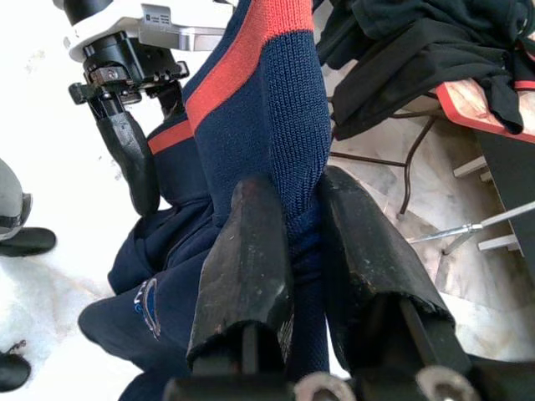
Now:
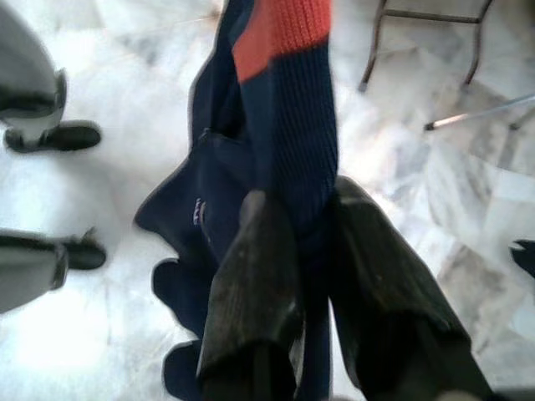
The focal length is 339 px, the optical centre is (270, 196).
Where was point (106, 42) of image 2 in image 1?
[80, 156]
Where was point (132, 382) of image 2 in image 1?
out of view
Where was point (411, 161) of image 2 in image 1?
hidden
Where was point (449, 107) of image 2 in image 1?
hidden
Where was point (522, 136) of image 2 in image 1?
[452, 261]
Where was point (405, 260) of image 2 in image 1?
on the gripper
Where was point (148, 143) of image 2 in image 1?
[102, 252]
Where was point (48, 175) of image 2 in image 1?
out of view
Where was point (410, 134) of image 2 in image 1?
hidden
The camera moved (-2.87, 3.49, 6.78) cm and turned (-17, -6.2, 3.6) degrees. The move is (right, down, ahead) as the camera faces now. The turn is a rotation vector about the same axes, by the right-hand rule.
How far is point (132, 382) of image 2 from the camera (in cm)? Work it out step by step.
Match in image 1: out of view, so can't triangulate
Depth by eye ≈ 75.5 cm
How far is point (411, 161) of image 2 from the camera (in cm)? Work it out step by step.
Match in image 1: hidden, so can't triangulate
Depth by eye ≈ 106.3 cm
